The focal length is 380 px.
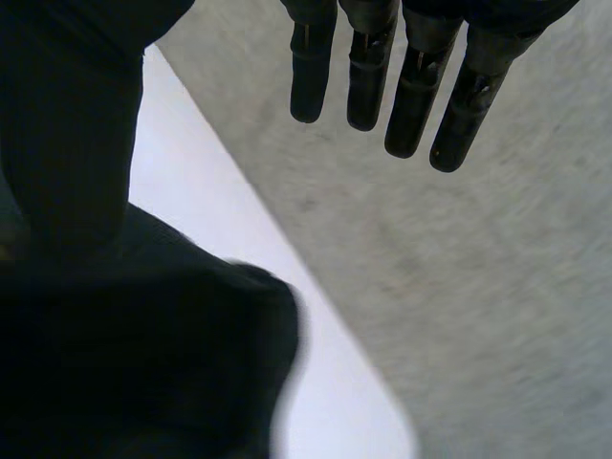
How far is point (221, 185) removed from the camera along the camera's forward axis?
62.1 centimetres

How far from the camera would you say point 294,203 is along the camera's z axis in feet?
2.264

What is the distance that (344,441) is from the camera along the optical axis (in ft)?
1.571

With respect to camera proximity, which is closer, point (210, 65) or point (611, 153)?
point (611, 153)

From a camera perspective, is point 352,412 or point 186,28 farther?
point 186,28

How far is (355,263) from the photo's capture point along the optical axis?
0.664 meters

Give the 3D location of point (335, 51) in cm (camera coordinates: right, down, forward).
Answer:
(5.5, -29.4, 63.0)

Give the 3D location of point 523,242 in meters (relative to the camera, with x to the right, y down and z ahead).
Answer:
(0.334, 0.024, 0.565)

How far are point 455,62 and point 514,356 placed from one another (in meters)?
0.466

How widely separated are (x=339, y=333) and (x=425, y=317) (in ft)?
0.479

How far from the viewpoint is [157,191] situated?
18.42 inches

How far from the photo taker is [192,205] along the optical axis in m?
0.515

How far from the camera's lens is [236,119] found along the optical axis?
70.9 cm

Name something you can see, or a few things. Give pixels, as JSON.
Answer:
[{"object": "shorts", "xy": [144, 354]}]

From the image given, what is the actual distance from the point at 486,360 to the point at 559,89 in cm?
42.4

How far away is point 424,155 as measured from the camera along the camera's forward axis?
1.978 ft

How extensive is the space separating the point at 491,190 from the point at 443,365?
0.300 m
